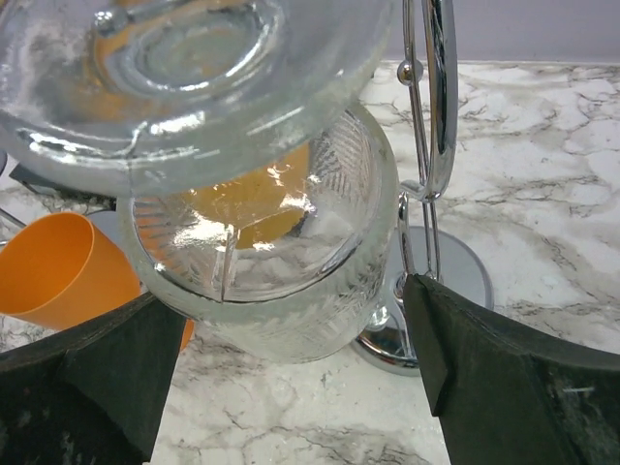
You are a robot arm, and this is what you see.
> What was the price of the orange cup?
The price of the orange cup cannot be determined from the photo.
> Estimate how far the rack at (435, 116) lies from the point at (590, 148) in the physical scene. Round it.
around 39 cm
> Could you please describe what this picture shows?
The picture shows clear glassware close to the camera, near a shiny metal stand and an orange cup on a white marble-patterned surface, with the dark fingers of a gripper at the lower edge.
